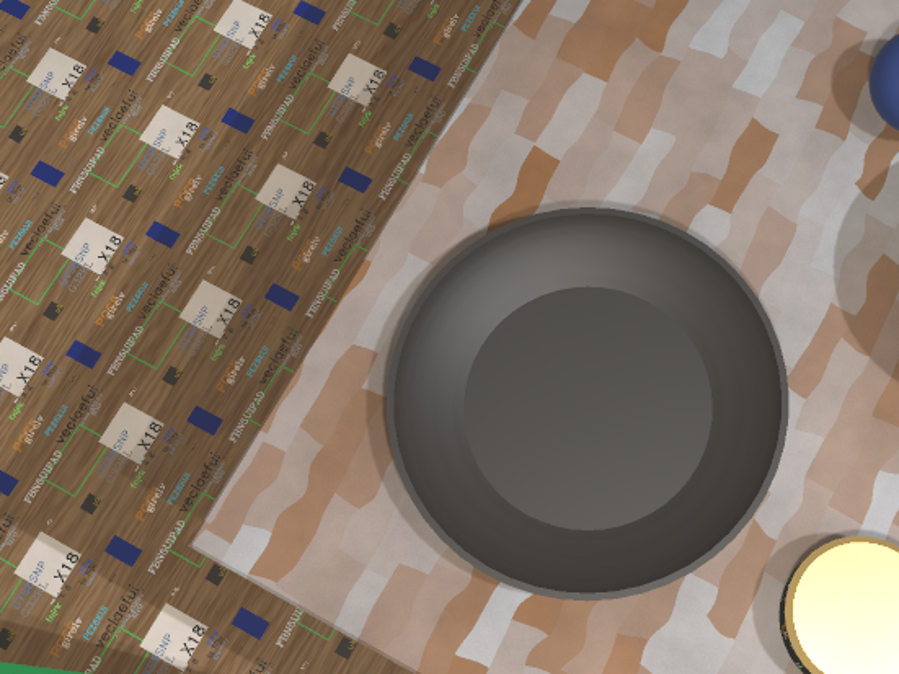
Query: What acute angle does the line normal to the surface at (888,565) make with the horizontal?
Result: 90°
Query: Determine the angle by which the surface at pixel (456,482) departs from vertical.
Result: 63°
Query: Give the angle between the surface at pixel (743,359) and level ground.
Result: 30°
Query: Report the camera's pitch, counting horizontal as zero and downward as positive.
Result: 73°
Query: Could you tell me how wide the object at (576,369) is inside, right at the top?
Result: 22 centimeters
